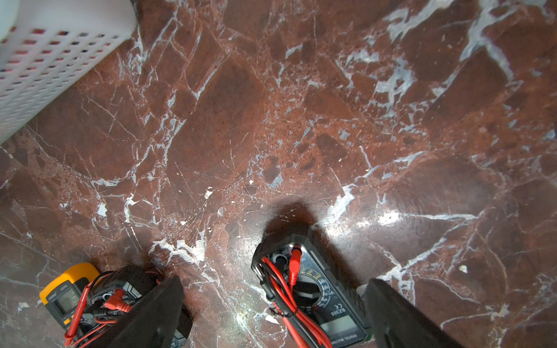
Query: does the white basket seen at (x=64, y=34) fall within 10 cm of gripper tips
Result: no
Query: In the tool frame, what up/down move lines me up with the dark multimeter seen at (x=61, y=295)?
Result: The gripper should go 16.7 cm down.
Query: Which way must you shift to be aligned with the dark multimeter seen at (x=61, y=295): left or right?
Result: Confirmed: left.
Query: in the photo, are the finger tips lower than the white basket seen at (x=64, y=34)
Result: Yes.
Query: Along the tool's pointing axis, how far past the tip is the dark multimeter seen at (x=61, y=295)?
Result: 10.4 cm in the pointing direction.
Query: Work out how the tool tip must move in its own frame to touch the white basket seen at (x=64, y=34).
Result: Shift 13.6 cm left, 10.8 cm up and 8.8 cm forward.
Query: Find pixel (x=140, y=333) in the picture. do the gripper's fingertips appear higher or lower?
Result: In the picture, the gripper's fingertips appear higher than pixel (x=140, y=333).
